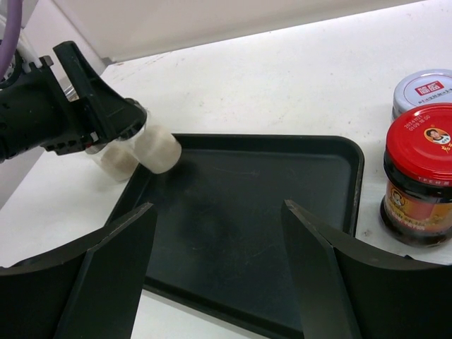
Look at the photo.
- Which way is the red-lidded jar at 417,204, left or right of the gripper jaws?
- Right!
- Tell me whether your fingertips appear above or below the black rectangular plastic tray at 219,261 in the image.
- In the image, the fingertips are above the black rectangular plastic tray at 219,261.
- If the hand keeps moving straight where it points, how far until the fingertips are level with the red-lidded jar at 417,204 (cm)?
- It's 3.4 cm.
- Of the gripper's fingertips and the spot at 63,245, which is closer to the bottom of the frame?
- The spot at 63,245 is closer to the bottom edge than the gripper's fingertips.
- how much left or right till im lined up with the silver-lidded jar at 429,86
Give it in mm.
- Probably 193 mm right.
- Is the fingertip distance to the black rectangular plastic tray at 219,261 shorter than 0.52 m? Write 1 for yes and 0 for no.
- 1
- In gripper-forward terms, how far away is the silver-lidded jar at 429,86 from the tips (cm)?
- The silver-lidded jar at 429,86 is 14.1 cm ahead.
